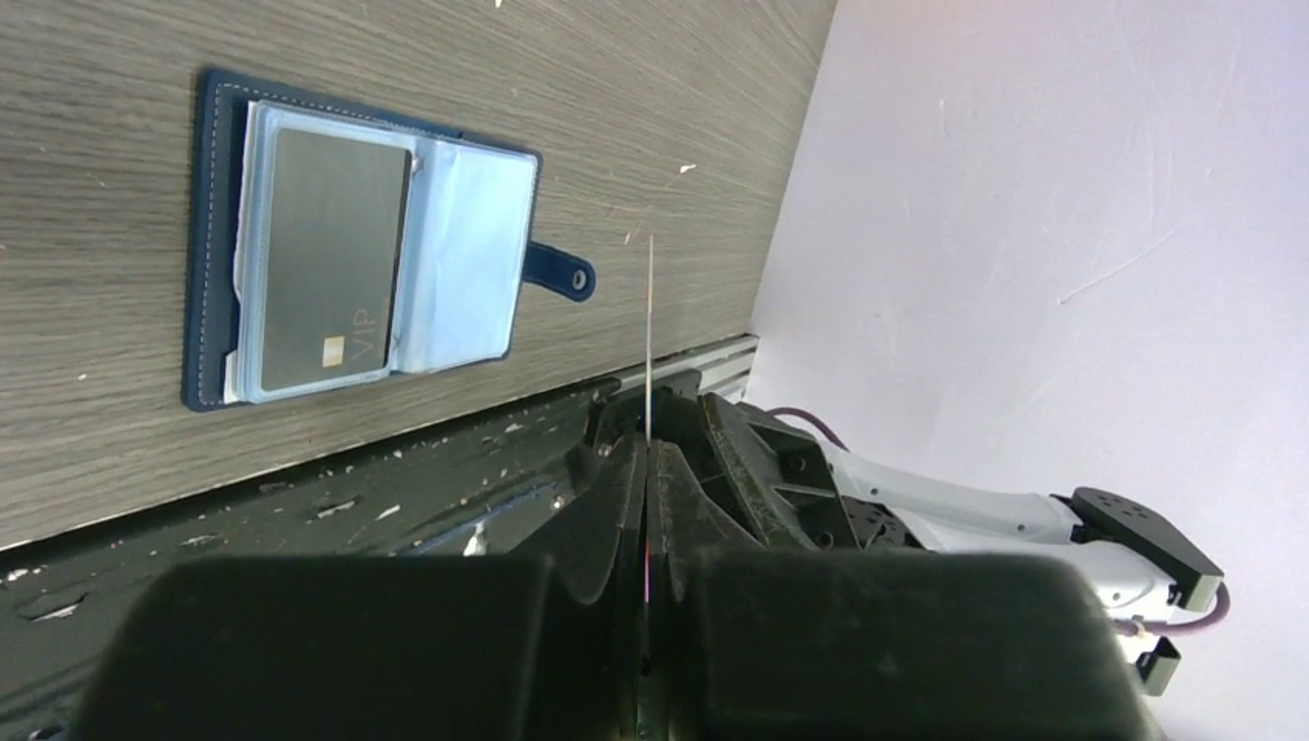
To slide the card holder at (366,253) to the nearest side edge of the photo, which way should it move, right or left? left
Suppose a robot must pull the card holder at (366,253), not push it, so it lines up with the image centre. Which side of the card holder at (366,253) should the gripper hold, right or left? right
